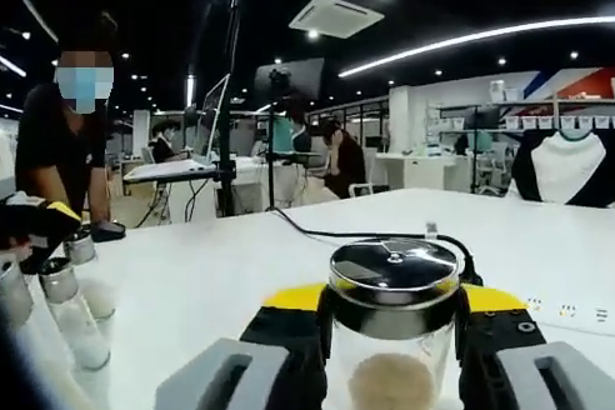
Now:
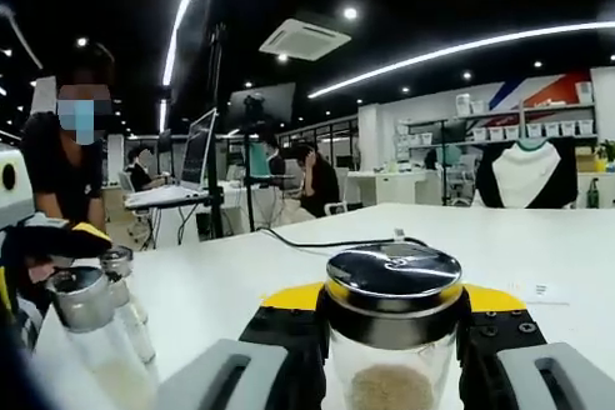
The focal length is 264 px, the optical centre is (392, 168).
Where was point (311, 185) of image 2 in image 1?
[337, 164]
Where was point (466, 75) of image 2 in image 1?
[501, 61]
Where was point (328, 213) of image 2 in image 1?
[352, 194]
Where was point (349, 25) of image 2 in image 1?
[382, 3]
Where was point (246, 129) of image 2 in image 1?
[274, 105]
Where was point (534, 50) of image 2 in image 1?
[570, 40]
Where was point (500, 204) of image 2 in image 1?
[538, 197]
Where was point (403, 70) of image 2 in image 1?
[436, 52]
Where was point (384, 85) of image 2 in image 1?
[416, 67]
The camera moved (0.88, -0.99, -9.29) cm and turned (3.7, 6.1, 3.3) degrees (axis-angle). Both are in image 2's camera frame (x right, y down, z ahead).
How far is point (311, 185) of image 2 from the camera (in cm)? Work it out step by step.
In image 1: (337, 164)
Lens distortion: small
Without the rotation = (337, 164) rotated by (-3.7, -6.1, -3.3) degrees = (307, 185)
Disparity in x = 307 - 311 = -4 px, too small to triangulate
Depth ~ 228.0 cm
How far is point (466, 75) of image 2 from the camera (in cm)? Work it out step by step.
In image 1: (501, 61)
Lens distortion: too large to triangulate
Depth ~ 506.9 cm
